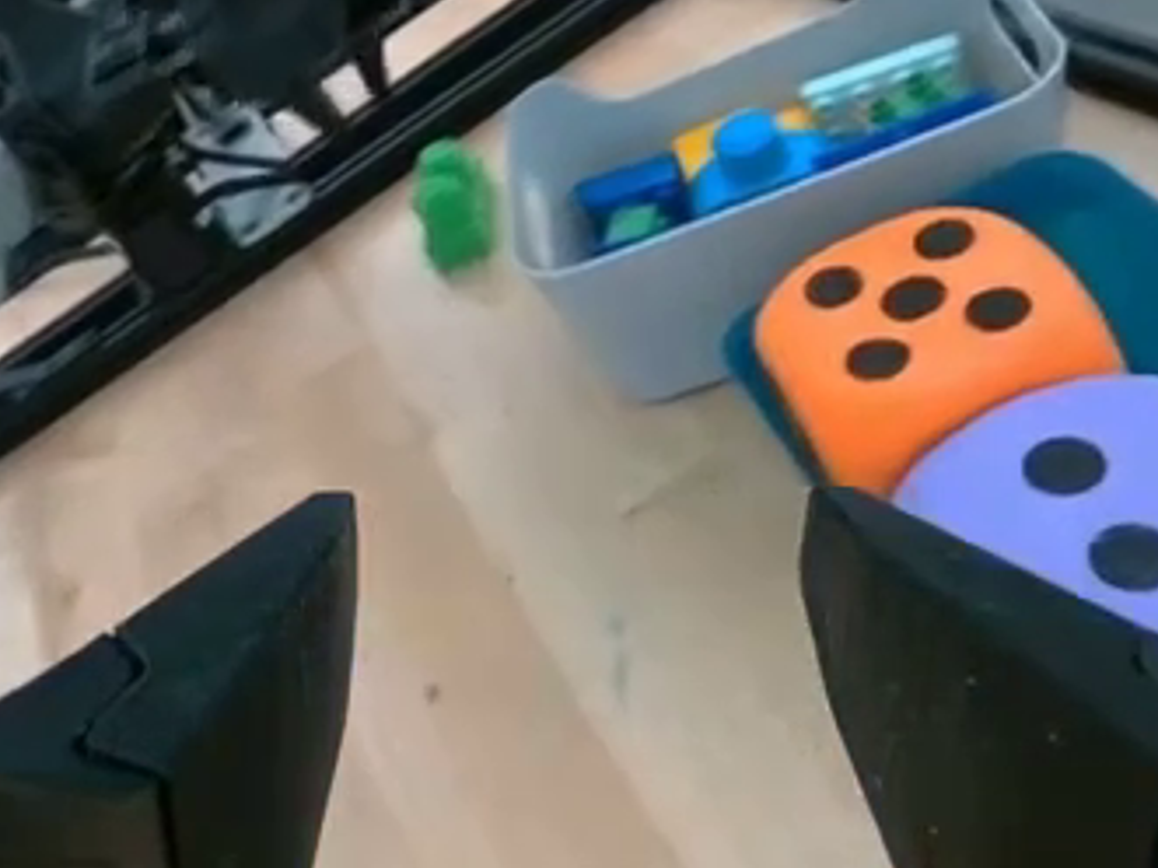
Given the orange die located at (932, 316) and the purple die located at (1110, 477), return the one farther from the camera.
The orange die.
check: width of the orange die located at (932, 316) < 5cm? Yes or no?
No.
I want to know how far the purple die located at (1110, 477) is from the orange die located at (932, 316). [centimetres]
6.6cm.
